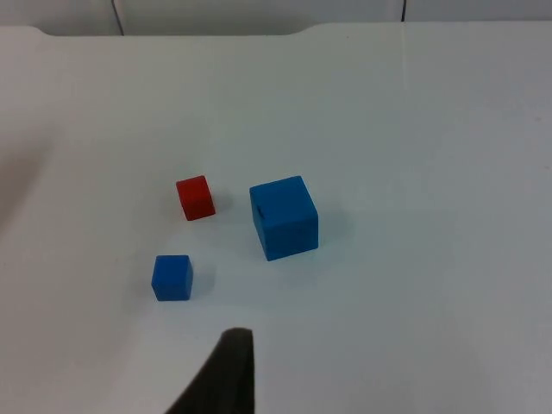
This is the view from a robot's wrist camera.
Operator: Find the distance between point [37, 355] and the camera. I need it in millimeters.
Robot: 428
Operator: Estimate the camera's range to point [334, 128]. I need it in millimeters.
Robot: 585
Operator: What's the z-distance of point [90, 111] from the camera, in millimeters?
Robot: 634
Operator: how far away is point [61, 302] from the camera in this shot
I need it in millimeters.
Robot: 459
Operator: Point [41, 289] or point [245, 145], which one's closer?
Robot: point [41, 289]
